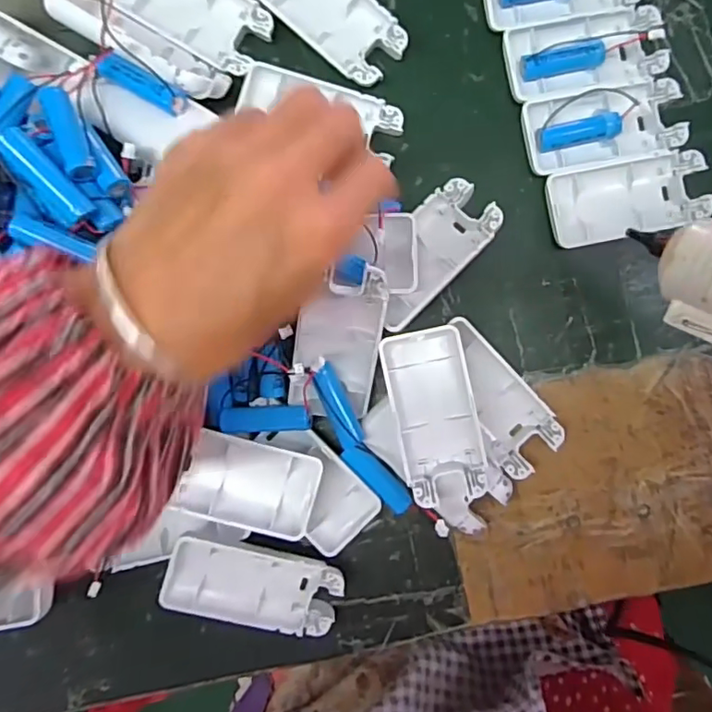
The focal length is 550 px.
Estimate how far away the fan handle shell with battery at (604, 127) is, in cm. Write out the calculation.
Endpoints: (522, 127), (681, 95)
True span ≈ 9.7 cm
Span in pixels = √((681 - 522)² + (127 - 95)²) = 162 px
Distance = focal length · true span / span in pixels = 550 · 9.7 / 162 = 32.9 cm
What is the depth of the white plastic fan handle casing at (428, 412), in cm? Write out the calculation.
Endpoints: (413, 331), (456, 523)
True span ≈ 11.0 cm
Span in pixels = √((456 - 413)² + (523 - 331)²) = 197 px
Distance = focal length · true span / span in pixels = 550 · 11.0 / 197 = 30.7 cm
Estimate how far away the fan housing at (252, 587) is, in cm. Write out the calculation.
Endpoints: (169, 559), (343, 594)
True span ≈ 10.0 cm
Span in pixels = √((343 - 169)² + (594 - 559)²) = 177 px
Distance = focal length · true span / span in pixels = 550 · 10.0 / 177 = 31.1 cm
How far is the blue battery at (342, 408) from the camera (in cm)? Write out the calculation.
Endpoints: (323, 360), (359, 445)
True span ≈ 5.2 cm
Span in pixels = √((359 - 323)² + (445 - 360)²) = 92 px
Distance = focal length · true span / span in pixels = 550 · 5.2 / 92 = 31.1 cm
